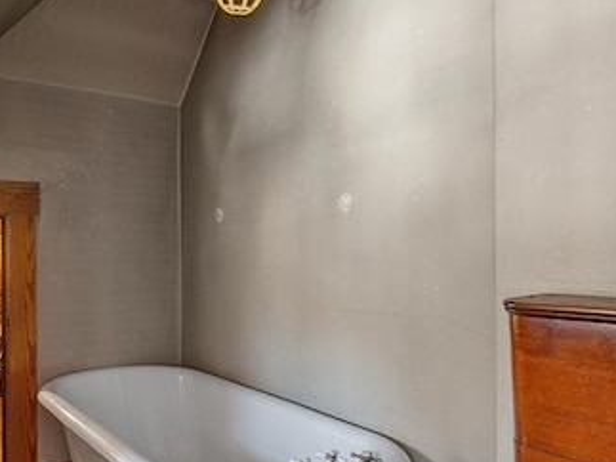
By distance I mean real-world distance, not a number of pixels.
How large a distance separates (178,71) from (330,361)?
196 cm

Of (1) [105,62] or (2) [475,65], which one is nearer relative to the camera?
(2) [475,65]

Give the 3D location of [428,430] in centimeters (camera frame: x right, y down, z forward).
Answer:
(39, 69, 193)

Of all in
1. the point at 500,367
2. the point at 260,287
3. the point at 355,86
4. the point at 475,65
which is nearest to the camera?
the point at 500,367

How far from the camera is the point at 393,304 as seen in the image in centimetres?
207

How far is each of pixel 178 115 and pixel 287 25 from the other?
1057 mm

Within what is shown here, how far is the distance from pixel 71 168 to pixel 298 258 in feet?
4.71

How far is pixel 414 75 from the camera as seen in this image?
2.02 meters

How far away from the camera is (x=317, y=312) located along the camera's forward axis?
235 centimetres

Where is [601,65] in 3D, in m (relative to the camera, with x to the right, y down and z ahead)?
(0.64, -0.37, 1.40)

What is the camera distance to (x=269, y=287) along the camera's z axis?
2618 mm

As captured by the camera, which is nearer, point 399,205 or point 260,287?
point 399,205

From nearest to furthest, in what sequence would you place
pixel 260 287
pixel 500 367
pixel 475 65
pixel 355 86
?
pixel 500 367
pixel 475 65
pixel 355 86
pixel 260 287

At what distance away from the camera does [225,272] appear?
290cm

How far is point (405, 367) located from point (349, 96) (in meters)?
1.07

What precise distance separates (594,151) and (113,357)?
2552 millimetres

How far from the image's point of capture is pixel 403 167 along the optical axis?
2.05 metres

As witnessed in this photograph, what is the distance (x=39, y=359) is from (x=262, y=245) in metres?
1.39

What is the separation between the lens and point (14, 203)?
103 inches

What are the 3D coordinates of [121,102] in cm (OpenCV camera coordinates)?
(-113, -77, 306)

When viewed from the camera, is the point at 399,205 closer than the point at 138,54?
Yes

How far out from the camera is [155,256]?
3.17m

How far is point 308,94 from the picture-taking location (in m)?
2.43
